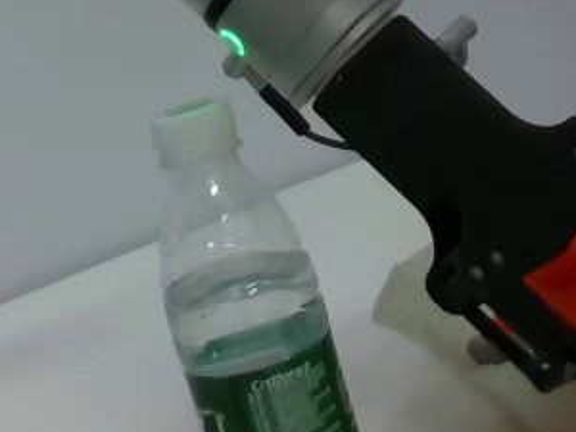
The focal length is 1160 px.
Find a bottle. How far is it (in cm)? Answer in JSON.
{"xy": [244, 302], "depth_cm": 42.7}
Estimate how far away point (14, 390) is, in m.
0.706
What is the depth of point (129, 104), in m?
0.937
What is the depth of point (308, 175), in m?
1.013
